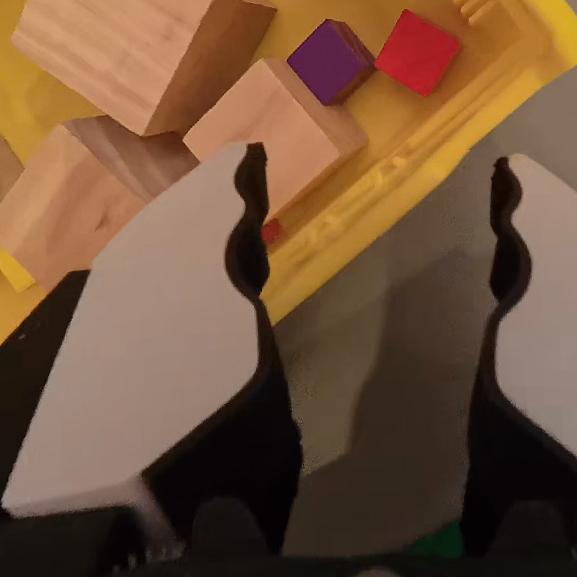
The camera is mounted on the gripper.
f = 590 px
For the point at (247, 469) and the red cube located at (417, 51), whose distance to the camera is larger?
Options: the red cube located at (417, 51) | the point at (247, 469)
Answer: the red cube located at (417, 51)
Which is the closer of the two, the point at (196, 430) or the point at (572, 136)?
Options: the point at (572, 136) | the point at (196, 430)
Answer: the point at (196, 430)
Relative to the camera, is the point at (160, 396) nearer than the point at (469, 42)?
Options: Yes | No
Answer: Yes
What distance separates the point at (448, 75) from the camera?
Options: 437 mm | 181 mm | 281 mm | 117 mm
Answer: 181 mm
